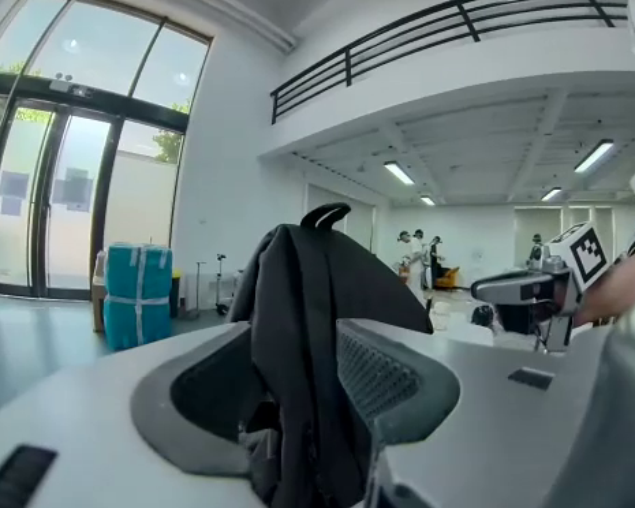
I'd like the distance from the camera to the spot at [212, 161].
Approx. 245.9 cm
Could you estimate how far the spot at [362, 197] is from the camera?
Approx. 501.5 cm
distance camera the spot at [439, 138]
Approx. 239.9 cm
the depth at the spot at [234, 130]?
Approx. 256.6 cm
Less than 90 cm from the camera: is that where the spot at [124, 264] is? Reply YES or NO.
NO
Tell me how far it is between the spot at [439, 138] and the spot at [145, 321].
Approx. 392.7 cm
